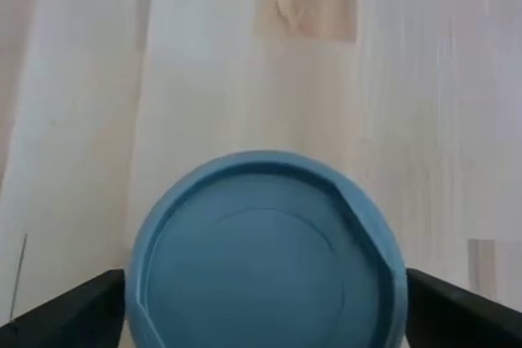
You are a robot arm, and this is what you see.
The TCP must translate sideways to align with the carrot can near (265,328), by 0.003 m left.
